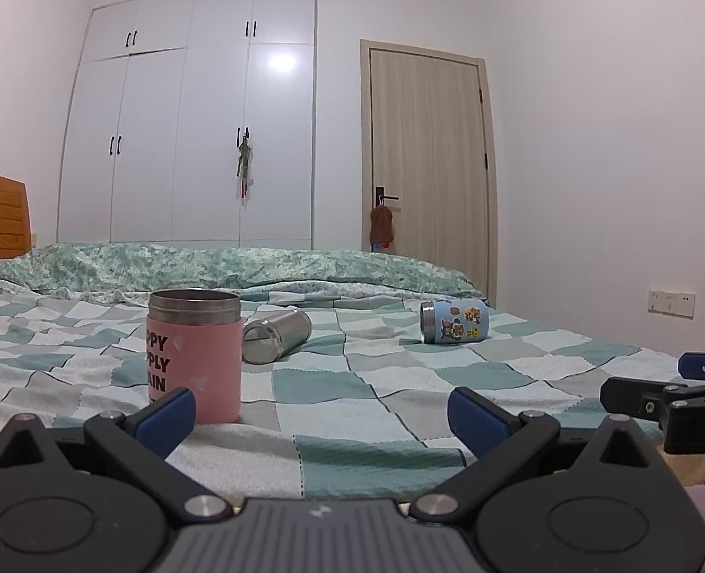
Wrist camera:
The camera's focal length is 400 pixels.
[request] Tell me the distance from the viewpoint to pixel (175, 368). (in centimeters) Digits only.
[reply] 27.5
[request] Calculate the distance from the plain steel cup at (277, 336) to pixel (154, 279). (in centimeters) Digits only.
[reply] 80.2
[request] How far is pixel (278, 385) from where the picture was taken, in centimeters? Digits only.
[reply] 41.6
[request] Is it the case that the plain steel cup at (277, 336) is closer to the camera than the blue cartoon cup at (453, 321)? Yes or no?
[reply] yes
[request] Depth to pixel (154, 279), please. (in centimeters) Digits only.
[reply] 114.2
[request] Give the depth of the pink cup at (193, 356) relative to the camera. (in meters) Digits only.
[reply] 0.279
